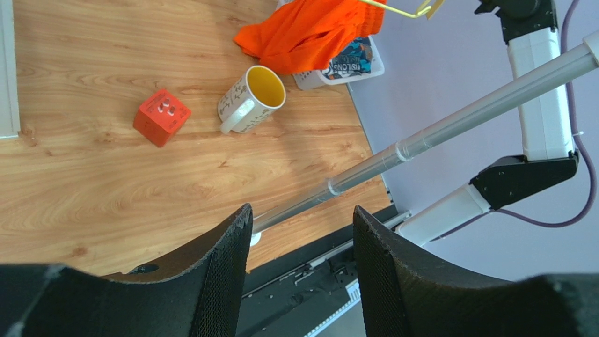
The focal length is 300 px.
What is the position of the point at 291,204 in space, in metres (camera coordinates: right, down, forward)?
(-0.017, 0.047, 0.426)

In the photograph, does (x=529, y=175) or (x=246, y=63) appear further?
(x=246, y=63)

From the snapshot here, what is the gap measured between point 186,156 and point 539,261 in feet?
2.768

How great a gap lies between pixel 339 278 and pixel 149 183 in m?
0.440

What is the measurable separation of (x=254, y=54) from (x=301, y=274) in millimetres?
512

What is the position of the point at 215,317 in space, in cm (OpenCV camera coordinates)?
(-2.5, 4.1, 8.4)

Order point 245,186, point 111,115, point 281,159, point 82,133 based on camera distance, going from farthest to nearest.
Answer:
1. point 281,159
2. point 245,186
3. point 111,115
4. point 82,133

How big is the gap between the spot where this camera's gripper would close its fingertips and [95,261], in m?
0.400

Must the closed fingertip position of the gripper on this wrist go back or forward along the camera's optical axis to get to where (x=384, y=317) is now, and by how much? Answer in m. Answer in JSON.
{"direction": "back", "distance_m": 0.062}

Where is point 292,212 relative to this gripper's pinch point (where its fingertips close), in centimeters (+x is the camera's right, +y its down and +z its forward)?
(-1.5, 3.9, 28.2)

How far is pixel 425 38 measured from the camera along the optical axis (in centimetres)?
83.9

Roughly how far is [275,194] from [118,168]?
29.6 cm

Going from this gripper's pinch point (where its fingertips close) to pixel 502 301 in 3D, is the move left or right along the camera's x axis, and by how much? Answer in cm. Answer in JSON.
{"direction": "right", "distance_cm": 2.8}

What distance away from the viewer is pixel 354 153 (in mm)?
878

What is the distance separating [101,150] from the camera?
0.458 m

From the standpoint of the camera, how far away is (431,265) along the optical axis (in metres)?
0.078

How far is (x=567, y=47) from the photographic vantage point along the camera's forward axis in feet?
2.089

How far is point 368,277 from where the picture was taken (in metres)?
0.108

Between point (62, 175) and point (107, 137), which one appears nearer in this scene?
point (62, 175)

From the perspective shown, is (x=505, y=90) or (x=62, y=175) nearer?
(x=505, y=90)

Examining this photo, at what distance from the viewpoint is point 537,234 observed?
728 mm

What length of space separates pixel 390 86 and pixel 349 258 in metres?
0.529

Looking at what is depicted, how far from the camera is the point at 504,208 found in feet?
2.527

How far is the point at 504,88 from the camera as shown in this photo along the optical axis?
23.7 centimetres

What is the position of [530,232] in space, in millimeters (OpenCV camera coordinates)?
(557, 151, 738)

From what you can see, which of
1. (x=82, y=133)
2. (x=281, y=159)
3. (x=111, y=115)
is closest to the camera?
(x=82, y=133)

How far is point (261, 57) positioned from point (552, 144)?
1.895 feet
